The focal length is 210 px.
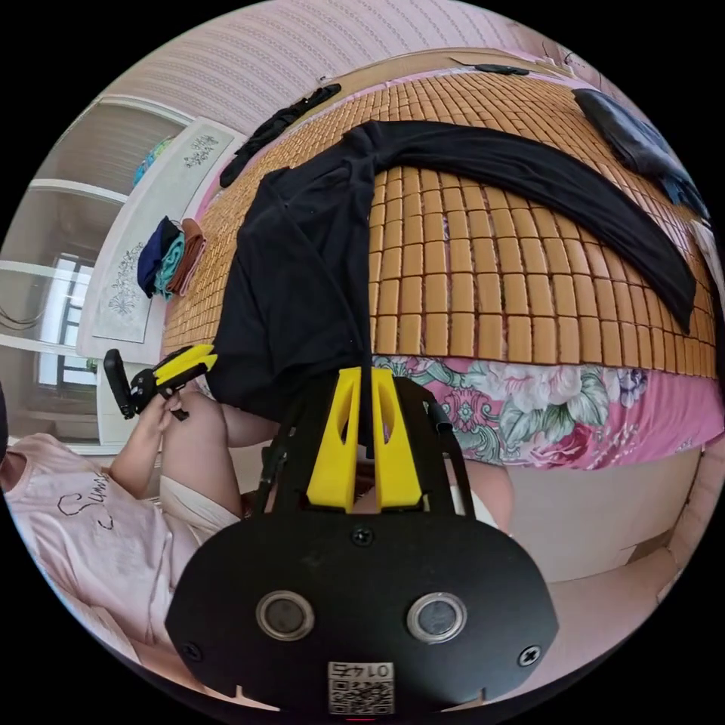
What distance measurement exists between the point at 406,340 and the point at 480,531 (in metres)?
0.171

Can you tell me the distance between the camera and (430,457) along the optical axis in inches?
2.73

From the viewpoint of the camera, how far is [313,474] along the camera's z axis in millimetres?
64

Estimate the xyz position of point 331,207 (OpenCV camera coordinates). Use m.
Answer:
(-0.047, -0.237, 0.254)

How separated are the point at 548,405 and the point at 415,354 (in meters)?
0.130

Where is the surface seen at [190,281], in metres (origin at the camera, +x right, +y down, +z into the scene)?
(-0.669, -0.341, 0.610)

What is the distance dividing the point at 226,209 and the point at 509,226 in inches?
35.46

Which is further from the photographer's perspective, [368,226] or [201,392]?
[201,392]

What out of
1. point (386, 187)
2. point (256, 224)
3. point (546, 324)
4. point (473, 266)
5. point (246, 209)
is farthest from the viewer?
point (246, 209)

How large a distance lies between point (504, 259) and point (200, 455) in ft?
2.000

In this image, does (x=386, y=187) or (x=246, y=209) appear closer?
(x=386, y=187)

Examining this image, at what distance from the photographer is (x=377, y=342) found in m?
0.213

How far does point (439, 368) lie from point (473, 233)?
0.142 m

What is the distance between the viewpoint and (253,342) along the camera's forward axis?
31.4 centimetres

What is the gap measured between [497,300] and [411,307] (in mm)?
80

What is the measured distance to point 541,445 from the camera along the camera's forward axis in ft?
0.459

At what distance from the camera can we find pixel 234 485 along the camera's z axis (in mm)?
382

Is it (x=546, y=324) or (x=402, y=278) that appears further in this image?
(x=402, y=278)

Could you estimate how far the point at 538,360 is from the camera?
14.0 centimetres

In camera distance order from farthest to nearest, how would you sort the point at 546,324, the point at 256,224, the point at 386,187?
the point at 256,224
the point at 386,187
the point at 546,324

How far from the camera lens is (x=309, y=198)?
0.909ft

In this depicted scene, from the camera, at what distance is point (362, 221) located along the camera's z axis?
0.738 feet

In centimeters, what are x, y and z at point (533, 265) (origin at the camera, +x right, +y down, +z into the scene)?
(15.4, -9.5, 14.1)
